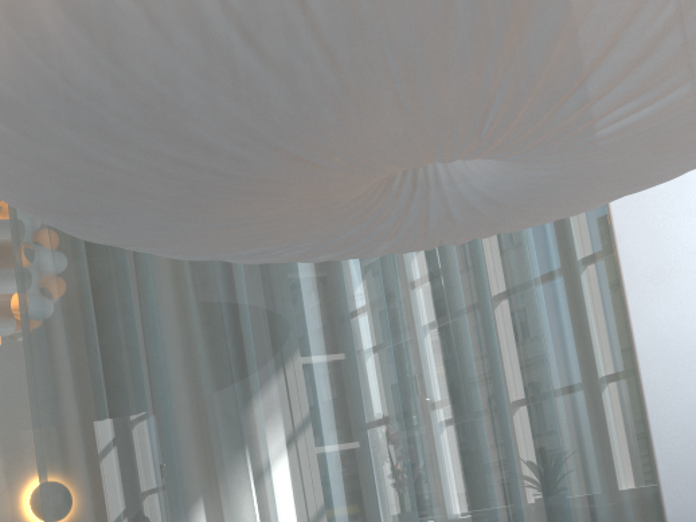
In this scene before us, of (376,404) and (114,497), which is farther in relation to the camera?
(376,404)

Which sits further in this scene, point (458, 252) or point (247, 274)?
point (458, 252)

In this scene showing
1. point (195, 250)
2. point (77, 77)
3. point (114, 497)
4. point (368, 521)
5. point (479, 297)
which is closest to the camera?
point (77, 77)

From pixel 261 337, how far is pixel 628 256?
4.13 ft

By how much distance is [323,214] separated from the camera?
76.4 inches

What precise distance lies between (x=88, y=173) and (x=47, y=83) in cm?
21

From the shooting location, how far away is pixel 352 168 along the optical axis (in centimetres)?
169

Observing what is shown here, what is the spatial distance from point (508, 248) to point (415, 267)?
0.32 m

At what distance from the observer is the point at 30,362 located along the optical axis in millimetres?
2731

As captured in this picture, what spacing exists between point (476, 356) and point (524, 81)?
6.08 feet

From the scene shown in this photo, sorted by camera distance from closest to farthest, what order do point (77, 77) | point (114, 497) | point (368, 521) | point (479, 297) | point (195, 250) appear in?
point (77, 77) < point (195, 250) < point (114, 497) < point (368, 521) < point (479, 297)

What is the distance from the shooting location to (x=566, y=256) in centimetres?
352

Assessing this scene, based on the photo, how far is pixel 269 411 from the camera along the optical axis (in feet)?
9.71

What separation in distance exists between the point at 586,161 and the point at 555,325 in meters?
1.64

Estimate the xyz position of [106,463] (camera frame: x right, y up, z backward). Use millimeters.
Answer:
(-558, -469, -2745)

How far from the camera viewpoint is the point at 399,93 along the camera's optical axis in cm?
149

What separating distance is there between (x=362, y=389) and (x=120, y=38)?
5.92 feet

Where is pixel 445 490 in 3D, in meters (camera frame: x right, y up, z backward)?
(0.26, -0.61, -3.13)

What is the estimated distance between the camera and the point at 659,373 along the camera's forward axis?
357 centimetres

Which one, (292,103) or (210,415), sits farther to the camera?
(210,415)

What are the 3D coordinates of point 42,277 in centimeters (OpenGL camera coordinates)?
(-70, -4, -280)

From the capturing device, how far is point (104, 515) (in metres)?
2.71

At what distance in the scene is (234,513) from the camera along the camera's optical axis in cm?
285
